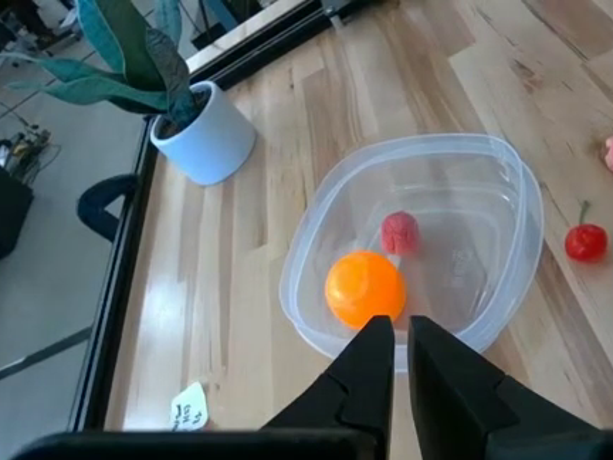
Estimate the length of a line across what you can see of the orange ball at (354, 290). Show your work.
Real size ≈ 5.4 cm
Opposite edges: (325, 296), (404, 280)
Size in pixels = √((404 − 325)² + (296 − 280)²) = 81 px
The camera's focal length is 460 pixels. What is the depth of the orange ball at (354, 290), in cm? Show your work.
Depth = focal length × real size / size in pixels = 460 × 5.4 / 81 = 30.7 cm
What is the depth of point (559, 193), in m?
0.312
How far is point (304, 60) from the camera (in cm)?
59.2
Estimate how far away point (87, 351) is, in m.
0.451
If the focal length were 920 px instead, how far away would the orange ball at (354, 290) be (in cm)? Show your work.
Depth = focal length × real size / size in pixels = 920 × 5.4 / 81 = 61.3 cm
